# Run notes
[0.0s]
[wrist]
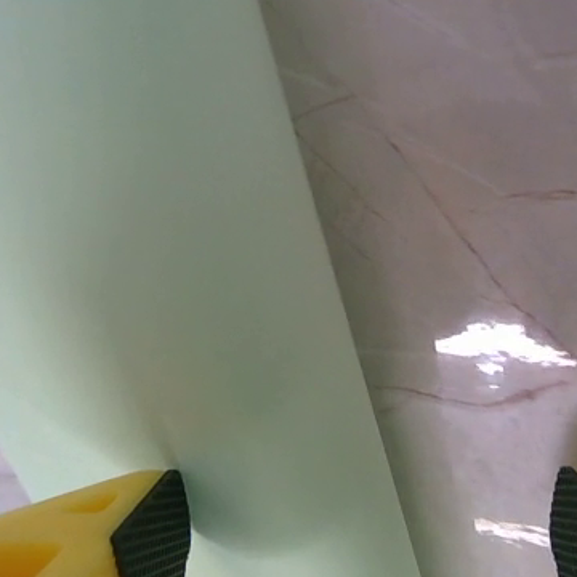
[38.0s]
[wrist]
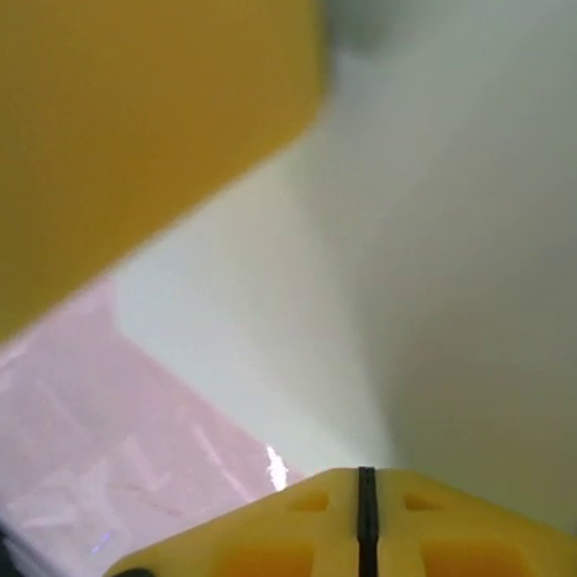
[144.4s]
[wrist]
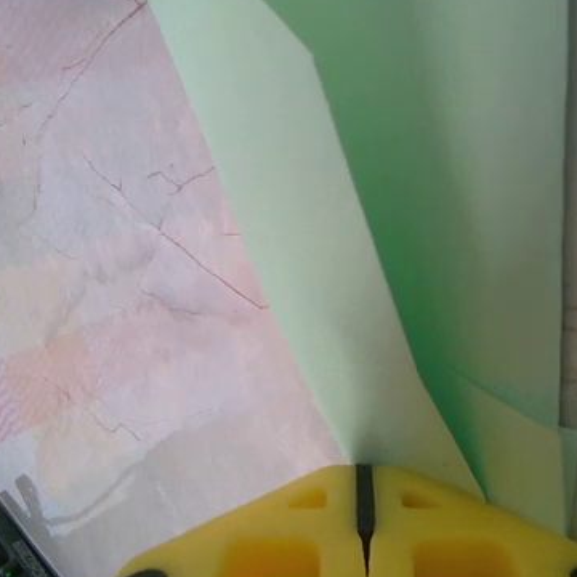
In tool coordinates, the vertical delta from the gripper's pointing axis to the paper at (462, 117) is 58 mm up.
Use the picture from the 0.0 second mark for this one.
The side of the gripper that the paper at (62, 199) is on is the left.
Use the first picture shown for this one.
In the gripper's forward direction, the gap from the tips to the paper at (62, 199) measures 26 mm.
